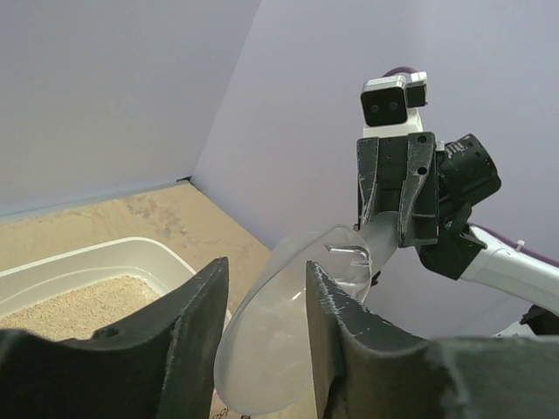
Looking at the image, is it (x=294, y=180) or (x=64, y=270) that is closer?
(x=64, y=270)

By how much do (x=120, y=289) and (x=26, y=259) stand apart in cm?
16.2

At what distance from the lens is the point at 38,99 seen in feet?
1.891

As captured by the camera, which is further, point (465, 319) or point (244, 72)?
point (244, 72)

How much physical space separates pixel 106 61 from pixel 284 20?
433mm

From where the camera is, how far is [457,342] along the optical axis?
0.111 ft

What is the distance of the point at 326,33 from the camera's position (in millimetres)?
792

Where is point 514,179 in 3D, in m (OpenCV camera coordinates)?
(0.461, -0.066, 0.678)

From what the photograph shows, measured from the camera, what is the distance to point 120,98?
70.5 centimetres

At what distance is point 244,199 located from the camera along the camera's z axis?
100.7 cm

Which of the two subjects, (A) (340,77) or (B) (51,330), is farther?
(A) (340,77)

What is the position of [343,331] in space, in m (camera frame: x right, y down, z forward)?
(0.013, 0.027, 0.076)

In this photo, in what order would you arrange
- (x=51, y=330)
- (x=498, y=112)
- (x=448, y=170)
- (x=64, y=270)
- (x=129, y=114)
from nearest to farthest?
(x=448, y=170), (x=51, y=330), (x=64, y=270), (x=498, y=112), (x=129, y=114)

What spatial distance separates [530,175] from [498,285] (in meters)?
0.365

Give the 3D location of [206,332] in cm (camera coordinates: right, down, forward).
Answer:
(-2.4, 3.7, 10.5)

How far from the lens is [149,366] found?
0.060 metres

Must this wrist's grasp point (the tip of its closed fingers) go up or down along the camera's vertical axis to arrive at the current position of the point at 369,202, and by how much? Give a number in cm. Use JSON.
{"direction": "up", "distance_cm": 3.2}

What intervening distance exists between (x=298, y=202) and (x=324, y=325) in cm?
84.0

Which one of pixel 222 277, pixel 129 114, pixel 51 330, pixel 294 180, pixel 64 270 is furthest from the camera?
pixel 294 180

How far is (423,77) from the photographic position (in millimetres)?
321

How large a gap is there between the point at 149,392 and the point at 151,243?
62.2 centimetres

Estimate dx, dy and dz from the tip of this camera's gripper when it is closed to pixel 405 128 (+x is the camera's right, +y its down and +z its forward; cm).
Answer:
(12.7, -10.7, 18.5)

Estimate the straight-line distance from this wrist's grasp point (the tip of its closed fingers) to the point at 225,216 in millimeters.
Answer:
849

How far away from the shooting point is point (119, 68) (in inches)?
25.99

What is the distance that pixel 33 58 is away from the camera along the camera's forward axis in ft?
1.753

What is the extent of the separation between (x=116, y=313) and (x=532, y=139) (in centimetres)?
82.5

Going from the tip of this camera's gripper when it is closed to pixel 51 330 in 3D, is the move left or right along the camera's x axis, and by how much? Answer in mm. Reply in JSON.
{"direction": "left", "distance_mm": 339}
